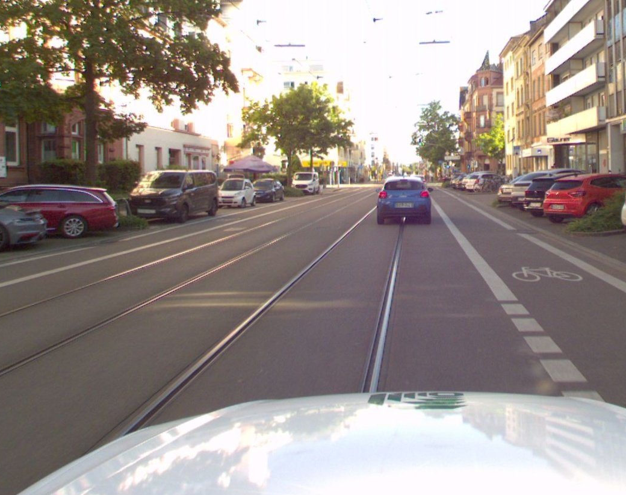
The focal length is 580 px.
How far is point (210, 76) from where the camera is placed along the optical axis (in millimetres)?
20183

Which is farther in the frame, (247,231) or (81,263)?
(247,231)

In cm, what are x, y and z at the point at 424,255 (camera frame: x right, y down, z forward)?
(215, 13, 1094)

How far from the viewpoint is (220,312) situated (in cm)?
710

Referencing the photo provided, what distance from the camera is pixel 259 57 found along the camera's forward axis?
66494mm

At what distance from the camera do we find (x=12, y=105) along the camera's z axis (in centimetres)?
1552

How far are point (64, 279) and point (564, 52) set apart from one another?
134 feet

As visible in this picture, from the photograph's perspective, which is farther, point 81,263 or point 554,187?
point 554,187

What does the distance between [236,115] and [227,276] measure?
47781 mm

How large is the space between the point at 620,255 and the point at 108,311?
834 centimetres

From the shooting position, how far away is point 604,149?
1440 inches

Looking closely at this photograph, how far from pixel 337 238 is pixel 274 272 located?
511 centimetres

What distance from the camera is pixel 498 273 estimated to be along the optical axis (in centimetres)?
876

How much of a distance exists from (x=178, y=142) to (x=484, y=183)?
22843mm

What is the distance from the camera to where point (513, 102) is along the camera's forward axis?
215 feet

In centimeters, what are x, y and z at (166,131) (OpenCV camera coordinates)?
(-1007, -825, 4299)

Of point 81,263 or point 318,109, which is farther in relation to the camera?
point 318,109

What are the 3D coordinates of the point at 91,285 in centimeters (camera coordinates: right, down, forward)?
(-321, 49, 955)

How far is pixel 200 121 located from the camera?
50.1 meters

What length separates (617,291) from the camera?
7091 millimetres

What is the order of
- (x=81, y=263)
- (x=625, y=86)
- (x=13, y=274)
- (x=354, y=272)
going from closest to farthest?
(x=354, y=272)
(x=13, y=274)
(x=81, y=263)
(x=625, y=86)

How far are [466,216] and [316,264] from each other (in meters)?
11.8

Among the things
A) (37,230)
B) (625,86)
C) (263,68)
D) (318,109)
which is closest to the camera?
(37,230)
